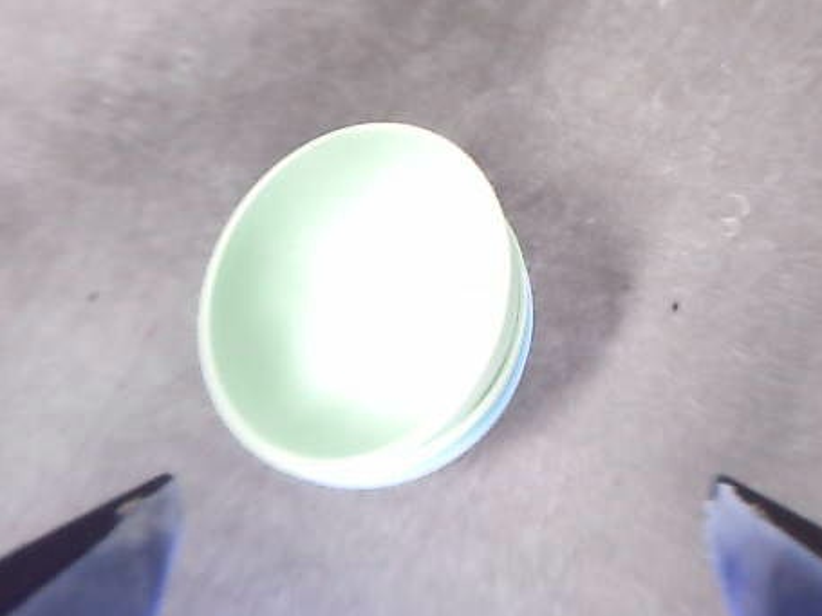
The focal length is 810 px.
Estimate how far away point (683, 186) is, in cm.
38.2
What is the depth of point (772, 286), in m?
0.358
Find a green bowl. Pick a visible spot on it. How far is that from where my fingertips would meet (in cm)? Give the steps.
Where the fingertips would meet: pixel (445, 495), depth ≈ 13.4 cm
Green bowl: pixel (365, 306), depth ≈ 36.7 cm
Forward = object depth - fingertip depth = 36.7 - 13.4 = 23.3 cm
Right of the fingertips ≈ -3.6 cm
Down from the fingertips ≈ -4.1 cm
Distance = sqrt(forward^2 + right^2 + down^2) = sqrt(23.3^2 + (-3.6)^2 + (-4.1)^2) = 23.9 cm
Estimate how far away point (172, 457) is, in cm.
39.8
